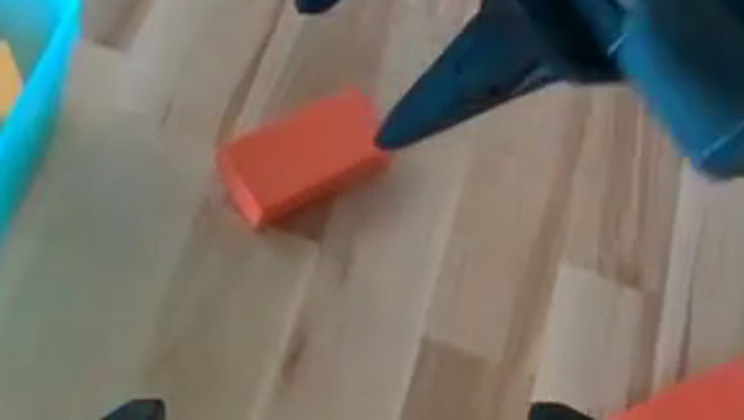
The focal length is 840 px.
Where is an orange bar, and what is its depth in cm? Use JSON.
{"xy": [310, 153], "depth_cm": 29.4}
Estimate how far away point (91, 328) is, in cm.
27.2
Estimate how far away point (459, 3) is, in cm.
35.1
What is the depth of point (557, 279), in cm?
31.3
